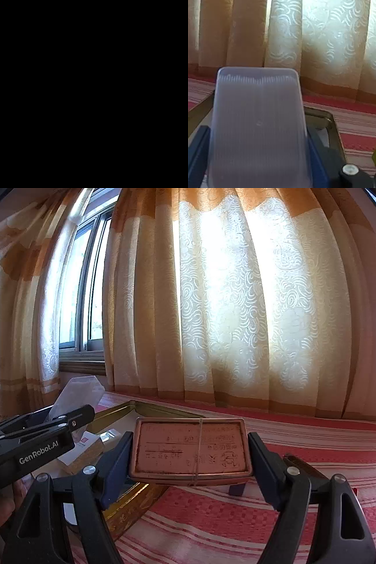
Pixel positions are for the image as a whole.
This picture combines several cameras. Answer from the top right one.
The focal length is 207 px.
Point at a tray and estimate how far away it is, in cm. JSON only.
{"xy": [325, 117], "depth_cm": 31.1}
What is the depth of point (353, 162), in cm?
27.0
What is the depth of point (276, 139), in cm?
10.4
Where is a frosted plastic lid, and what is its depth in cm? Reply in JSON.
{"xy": [259, 134], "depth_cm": 10.5}
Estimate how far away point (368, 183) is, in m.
0.06
